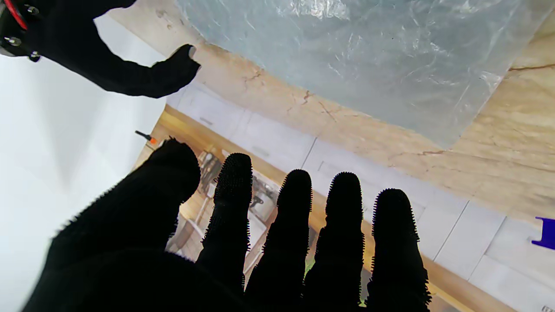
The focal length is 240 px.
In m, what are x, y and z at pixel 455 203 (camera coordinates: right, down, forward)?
(0.317, 0.067, 0.405)

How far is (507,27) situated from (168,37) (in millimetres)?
579

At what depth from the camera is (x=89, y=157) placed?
1391 millimetres

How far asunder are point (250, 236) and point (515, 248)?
531 millimetres

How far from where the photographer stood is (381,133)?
0.332 m

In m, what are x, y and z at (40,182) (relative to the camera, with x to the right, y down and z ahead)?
(-1.335, 0.107, 1.353)

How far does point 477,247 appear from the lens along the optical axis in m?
0.369

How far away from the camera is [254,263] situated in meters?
0.613

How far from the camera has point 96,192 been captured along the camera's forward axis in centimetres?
144.8

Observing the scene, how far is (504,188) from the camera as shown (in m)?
0.266

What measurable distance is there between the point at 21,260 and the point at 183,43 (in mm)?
1871

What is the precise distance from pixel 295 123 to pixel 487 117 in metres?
0.482

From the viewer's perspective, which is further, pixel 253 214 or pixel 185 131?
pixel 185 131

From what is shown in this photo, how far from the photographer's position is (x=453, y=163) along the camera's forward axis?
0.284 metres

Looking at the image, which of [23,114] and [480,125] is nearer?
[480,125]

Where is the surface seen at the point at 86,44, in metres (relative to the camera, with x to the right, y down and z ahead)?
(-0.186, -0.120, 0.235)

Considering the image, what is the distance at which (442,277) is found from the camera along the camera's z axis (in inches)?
15.17

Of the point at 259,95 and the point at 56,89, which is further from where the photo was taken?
the point at 56,89

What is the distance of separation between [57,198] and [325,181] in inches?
65.51

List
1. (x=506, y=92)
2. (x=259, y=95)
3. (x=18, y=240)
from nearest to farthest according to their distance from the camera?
(x=506, y=92) → (x=259, y=95) → (x=18, y=240)

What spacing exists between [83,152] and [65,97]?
32.0 cm

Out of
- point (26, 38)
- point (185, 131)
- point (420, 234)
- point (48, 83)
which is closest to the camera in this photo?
point (26, 38)

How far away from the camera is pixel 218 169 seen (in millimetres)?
845
